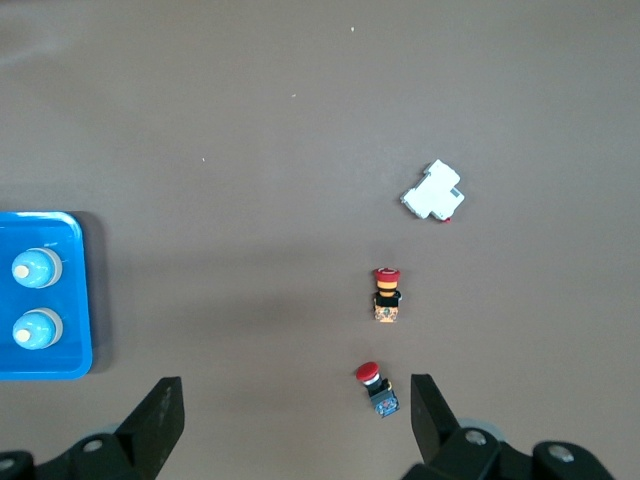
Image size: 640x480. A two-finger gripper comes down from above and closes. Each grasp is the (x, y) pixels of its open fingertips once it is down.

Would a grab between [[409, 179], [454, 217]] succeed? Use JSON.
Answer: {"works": true}

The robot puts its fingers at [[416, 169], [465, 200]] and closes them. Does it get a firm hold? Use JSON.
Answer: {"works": true}

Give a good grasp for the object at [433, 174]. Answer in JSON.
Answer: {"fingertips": [[415, 174], [453, 217]]}

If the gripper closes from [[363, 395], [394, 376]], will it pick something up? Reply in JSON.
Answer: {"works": true}

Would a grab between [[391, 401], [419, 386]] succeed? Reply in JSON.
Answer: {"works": false, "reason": "finger_hits_object"}

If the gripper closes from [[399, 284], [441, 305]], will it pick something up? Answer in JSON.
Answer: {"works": false, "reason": "finger_hits_object"}

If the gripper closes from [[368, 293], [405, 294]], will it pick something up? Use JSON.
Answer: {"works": true}

